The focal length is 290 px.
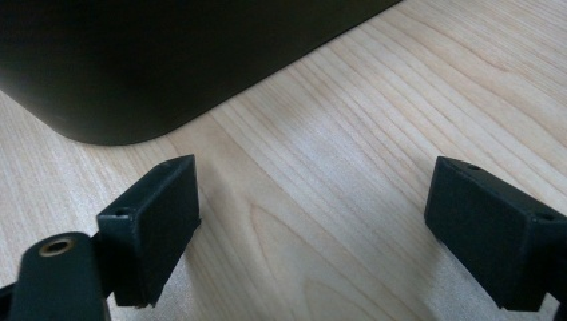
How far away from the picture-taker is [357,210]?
0.102 metres

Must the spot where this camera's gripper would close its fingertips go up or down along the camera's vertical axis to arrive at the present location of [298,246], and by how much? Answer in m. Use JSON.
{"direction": "down", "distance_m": 0.022}

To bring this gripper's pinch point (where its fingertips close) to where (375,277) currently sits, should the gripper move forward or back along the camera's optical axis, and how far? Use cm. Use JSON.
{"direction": "back", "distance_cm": 2.1}

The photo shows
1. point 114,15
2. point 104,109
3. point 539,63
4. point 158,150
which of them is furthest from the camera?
point 539,63

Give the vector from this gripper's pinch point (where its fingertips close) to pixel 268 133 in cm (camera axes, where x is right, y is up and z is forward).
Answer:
(-1.5, 1.7, 0.4)

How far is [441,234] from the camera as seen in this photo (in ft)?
0.275

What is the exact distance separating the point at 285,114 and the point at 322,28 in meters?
0.043

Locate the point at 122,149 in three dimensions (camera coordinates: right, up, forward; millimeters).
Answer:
(-63, 4, 113)

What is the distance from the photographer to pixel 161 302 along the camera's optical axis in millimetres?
89

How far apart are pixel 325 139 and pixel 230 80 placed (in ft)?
0.145

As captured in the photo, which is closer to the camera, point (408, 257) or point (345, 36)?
point (408, 257)

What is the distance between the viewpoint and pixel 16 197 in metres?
0.104

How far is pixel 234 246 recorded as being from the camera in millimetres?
96

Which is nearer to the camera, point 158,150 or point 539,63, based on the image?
point 158,150

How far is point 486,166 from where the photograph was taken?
109 mm

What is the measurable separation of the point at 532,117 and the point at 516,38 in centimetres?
4.9

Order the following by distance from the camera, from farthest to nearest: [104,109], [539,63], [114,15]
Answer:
[539,63] → [104,109] → [114,15]

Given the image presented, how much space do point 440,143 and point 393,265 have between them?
0.053 meters

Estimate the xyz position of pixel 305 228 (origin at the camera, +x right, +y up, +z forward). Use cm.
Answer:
(0.8, -2.3, 9.9)

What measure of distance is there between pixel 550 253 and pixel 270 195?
0.074 meters

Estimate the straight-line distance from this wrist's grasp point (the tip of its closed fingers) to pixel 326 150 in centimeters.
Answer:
1.3

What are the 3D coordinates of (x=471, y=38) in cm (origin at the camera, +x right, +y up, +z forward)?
(9.3, 6.0, 14.2)

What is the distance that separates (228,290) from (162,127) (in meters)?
0.064

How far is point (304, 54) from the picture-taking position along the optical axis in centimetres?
13.3

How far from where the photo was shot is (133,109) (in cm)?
9.7

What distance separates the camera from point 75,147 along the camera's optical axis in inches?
4.48
